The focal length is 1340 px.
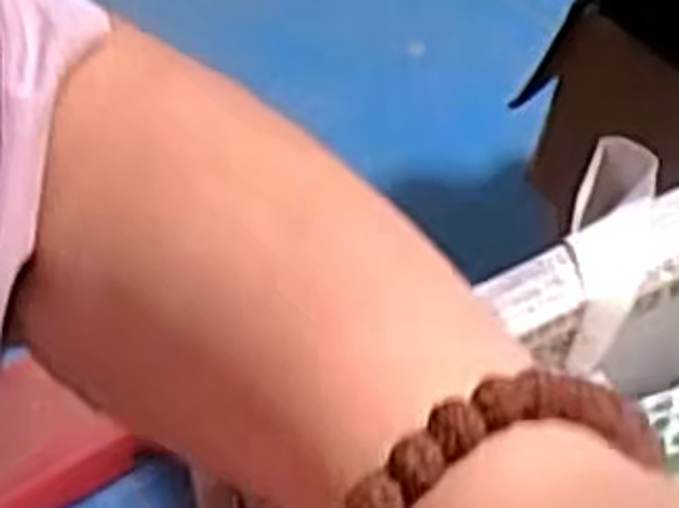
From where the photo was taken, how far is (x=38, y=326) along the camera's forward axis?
1.133 feet

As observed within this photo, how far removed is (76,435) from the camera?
1575mm

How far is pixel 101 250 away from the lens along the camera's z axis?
0.319m

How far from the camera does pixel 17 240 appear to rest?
0.337m

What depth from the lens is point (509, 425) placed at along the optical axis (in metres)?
0.243

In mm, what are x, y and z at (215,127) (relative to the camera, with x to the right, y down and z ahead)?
(-28, -30, 332)

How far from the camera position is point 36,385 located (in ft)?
5.115

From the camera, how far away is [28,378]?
1.557m

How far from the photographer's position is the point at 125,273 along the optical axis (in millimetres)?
312

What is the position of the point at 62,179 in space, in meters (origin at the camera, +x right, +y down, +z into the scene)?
(-0.062, -0.017, 0.326)

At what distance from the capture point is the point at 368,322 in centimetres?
27.6

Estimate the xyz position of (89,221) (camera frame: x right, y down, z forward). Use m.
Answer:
(-0.054, -0.008, 0.320)
